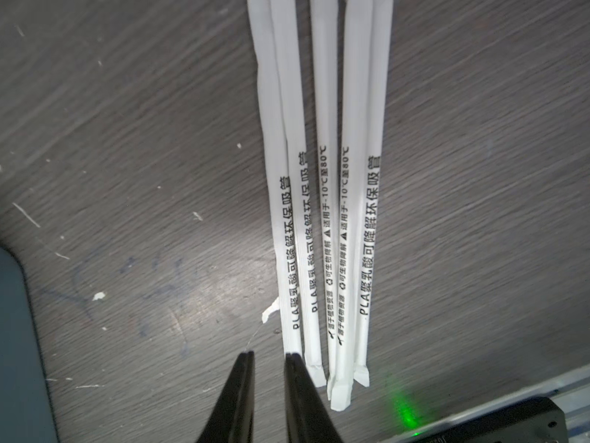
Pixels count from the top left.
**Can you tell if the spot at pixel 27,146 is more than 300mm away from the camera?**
No

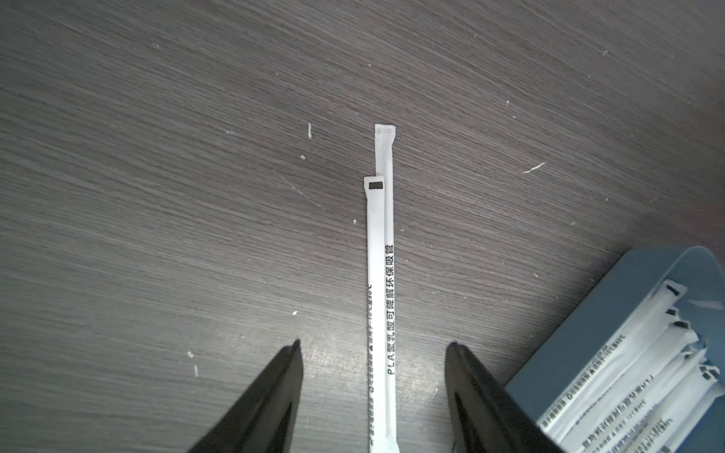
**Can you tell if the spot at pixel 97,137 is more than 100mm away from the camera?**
Yes

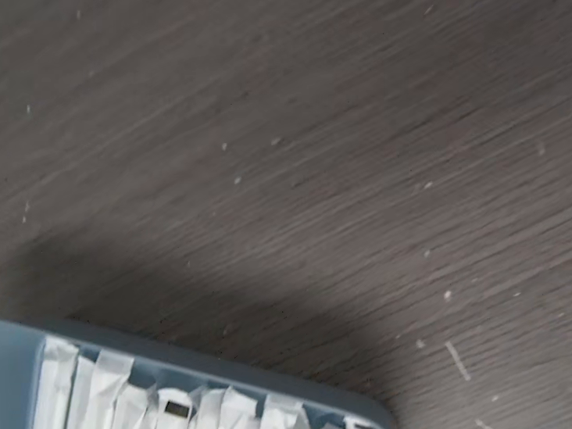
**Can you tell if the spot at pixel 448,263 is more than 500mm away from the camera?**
No

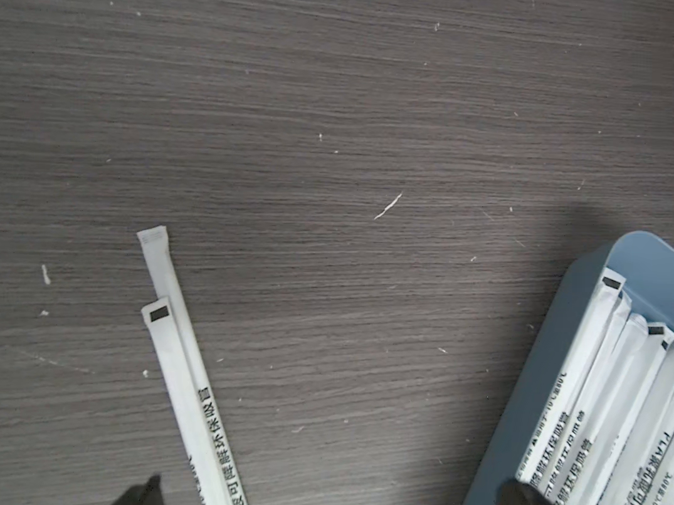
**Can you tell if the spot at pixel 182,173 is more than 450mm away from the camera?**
No

